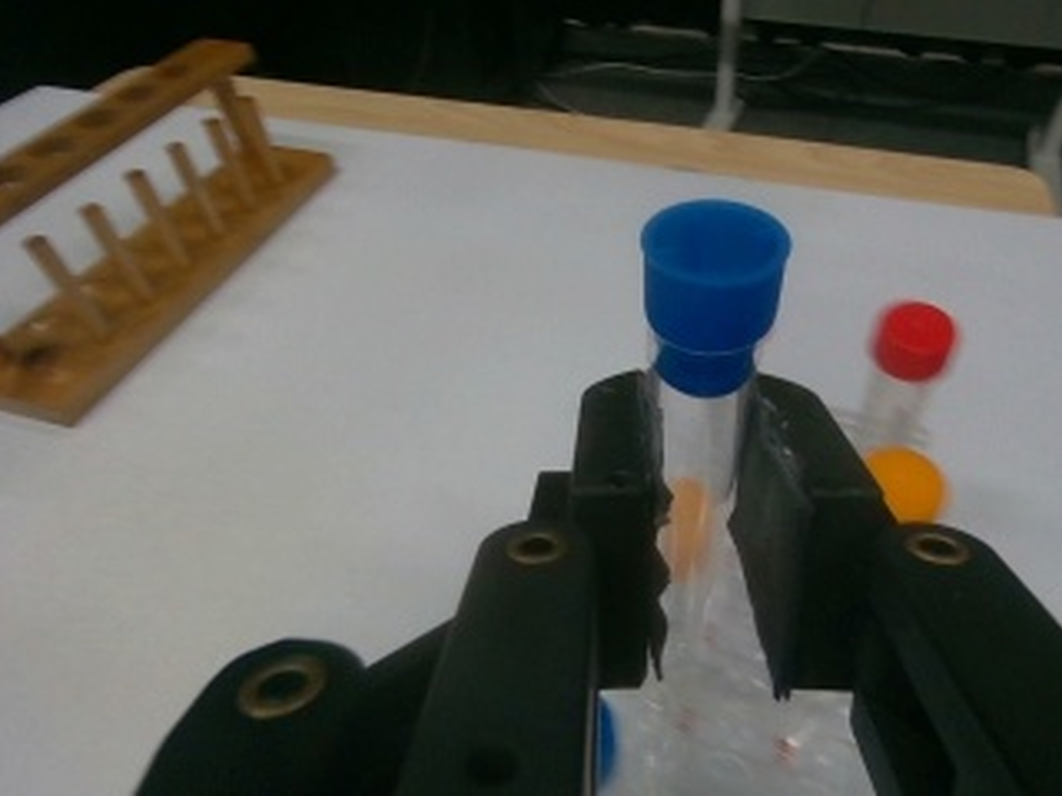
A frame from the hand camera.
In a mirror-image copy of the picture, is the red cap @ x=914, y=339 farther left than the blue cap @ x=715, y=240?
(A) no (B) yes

(B)

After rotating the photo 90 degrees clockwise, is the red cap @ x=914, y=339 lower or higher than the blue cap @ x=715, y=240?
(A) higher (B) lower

(B)

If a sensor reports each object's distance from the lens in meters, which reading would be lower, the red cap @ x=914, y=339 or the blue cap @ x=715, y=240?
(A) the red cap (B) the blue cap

(B)

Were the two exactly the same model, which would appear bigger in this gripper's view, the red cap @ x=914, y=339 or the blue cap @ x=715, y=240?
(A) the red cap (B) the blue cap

(B)

